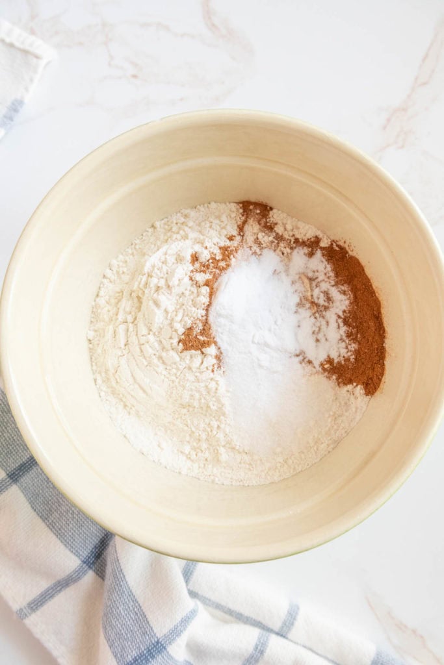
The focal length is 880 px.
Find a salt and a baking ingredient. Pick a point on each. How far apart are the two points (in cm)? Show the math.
Salt: at (277, 345), depth ≈ 44.8 cm
Baking ingredient: at (236, 343), depth ≈ 44.7 cm
Difference across the image ≈ 2.1 cm
Depth difference = 44.8 − 44.7 = 0.1 cm
Total distance = √(difference across the image² + depth difference²) = √(2.1² + 0.1²) = 2.1 cm
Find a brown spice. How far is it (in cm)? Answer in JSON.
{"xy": [344, 275], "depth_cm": 46.1}
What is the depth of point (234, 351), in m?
0.45
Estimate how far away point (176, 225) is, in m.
0.48
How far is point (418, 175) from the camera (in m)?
0.49
